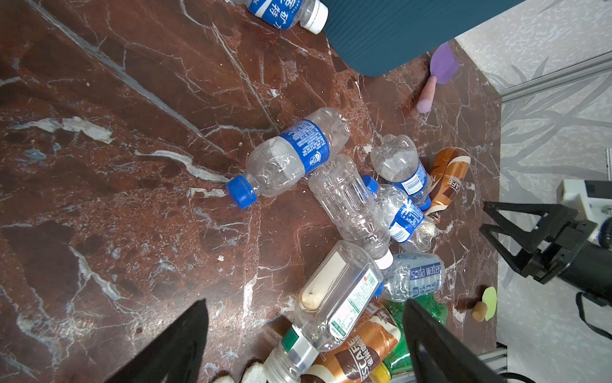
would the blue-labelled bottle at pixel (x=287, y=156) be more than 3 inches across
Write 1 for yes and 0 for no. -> 0
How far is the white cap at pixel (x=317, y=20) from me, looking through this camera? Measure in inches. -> 10.4 inches
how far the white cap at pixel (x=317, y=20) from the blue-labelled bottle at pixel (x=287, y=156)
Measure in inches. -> 6.8 inches
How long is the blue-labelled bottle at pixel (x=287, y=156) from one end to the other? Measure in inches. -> 6.0 inches
